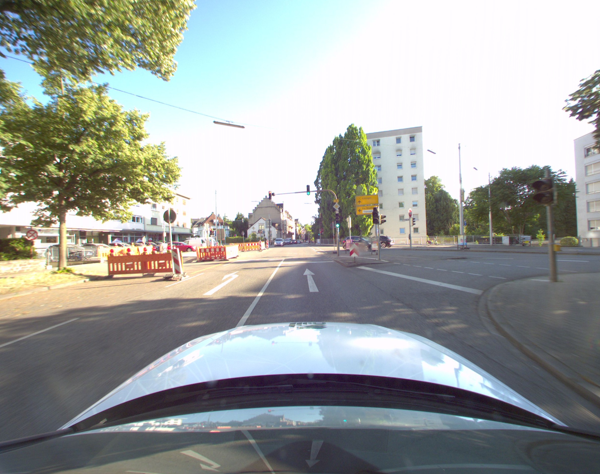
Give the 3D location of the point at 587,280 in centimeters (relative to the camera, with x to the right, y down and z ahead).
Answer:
(856, 127, 656)

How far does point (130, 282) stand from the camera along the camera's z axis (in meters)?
9.59

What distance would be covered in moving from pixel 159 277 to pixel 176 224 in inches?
1862

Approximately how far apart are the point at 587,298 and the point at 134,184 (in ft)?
54.4

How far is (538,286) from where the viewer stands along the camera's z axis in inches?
236

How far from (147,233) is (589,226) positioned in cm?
7250

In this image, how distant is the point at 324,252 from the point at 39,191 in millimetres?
20173

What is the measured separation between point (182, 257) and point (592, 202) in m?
54.3

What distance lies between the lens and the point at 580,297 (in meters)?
4.72

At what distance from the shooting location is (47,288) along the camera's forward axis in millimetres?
8750

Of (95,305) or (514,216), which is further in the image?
(514,216)

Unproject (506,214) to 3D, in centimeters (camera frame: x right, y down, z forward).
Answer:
(2576, -272, 2759)

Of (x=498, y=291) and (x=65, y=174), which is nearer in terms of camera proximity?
(x=498, y=291)

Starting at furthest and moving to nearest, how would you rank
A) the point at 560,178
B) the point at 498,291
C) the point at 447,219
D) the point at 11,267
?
the point at 447,219, the point at 560,178, the point at 11,267, the point at 498,291

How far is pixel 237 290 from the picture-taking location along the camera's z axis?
7002 mm

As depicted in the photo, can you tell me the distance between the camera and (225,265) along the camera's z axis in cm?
1420

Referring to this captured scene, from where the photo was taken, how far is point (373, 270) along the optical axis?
405 inches

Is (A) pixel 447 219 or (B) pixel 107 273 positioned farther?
(A) pixel 447 219

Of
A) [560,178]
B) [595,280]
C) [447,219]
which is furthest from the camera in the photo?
[447,219]

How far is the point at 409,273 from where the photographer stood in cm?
949

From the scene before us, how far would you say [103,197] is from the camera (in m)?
11.7

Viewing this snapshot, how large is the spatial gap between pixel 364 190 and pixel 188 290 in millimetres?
37978

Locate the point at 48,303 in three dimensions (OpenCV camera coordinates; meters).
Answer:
(-7.23, 1.89, 6.66)
